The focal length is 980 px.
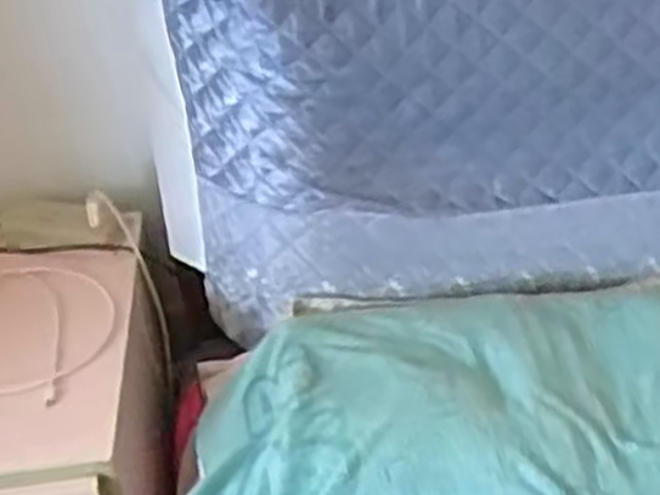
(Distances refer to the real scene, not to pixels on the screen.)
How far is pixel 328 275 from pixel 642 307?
0.377 m

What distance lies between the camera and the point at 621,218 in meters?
1.171

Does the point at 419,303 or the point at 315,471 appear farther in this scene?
the point at 419,303

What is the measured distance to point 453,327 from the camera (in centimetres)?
111.0

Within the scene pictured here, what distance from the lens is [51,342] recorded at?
1108 millimetres

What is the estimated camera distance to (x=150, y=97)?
1.201m

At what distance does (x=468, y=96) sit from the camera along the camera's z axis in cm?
110.1

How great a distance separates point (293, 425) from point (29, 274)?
38.0cm

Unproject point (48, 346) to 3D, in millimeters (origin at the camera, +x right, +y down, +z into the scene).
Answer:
(-301, 105, 1106)

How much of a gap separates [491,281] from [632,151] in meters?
0.236

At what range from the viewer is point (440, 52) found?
1.058 metres

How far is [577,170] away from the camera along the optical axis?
1.146 meters

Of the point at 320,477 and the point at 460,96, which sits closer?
the point at 320,477

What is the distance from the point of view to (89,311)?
44.19 inches

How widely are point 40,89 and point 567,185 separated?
0.655 m

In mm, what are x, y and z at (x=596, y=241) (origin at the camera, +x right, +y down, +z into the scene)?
(329, -7, 1182)

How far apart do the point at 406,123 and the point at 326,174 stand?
10.7 cm

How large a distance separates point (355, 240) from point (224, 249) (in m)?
0.163

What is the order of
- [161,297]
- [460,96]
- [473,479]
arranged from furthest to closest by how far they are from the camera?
[161,297], [460,96], [473,479]

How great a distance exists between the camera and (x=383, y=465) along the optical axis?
3.212ft

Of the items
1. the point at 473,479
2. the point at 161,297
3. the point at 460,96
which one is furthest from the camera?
the point at 161,297

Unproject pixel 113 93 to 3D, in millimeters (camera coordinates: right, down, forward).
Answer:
(-260, -188, 1211)
